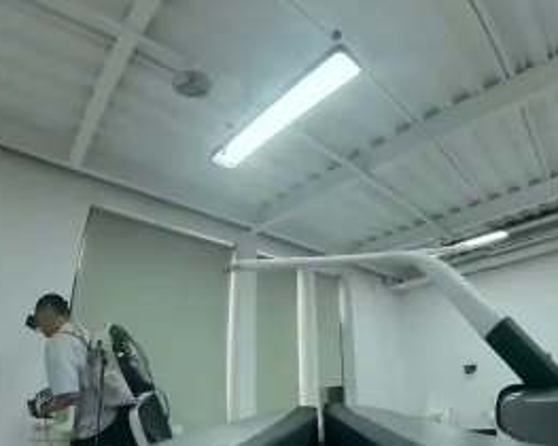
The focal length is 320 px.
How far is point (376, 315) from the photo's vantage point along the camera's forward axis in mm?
4401

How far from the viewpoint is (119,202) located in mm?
2715

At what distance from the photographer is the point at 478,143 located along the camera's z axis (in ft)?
7.441

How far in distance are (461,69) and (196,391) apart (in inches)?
126.55

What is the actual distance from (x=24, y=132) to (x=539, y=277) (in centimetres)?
575.7

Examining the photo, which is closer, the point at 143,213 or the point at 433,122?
the point at 433,122

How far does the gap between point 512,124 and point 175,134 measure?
8.401ft

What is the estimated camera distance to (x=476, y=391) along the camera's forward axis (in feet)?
11.677

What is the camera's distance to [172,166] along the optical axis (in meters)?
2.710

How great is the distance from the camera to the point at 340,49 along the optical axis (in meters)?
1.344

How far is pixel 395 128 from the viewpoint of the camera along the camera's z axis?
87.24 inches

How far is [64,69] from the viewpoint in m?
1.714

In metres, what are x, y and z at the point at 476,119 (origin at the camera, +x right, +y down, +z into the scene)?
(1.269, -0.689, 1.815)

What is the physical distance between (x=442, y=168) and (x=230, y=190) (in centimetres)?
198.0

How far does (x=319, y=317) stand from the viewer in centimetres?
389.0

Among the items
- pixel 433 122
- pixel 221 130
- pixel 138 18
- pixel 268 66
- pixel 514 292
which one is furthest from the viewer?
pixel 514 292

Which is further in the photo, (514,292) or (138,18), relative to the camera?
(514,292)

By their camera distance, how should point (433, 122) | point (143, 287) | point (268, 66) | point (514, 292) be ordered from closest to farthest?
point (268, 66), point (433, 122), point (143, 287), point (514, 292)

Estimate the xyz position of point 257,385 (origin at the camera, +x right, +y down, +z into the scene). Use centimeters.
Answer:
(-23.5, 163.6, 301.2)

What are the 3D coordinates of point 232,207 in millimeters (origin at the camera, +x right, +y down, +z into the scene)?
(-471, -161, 3227)

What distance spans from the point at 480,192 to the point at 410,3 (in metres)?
2.292

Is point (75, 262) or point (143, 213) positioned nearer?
point (75, 262)

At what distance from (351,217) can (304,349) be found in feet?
5.331
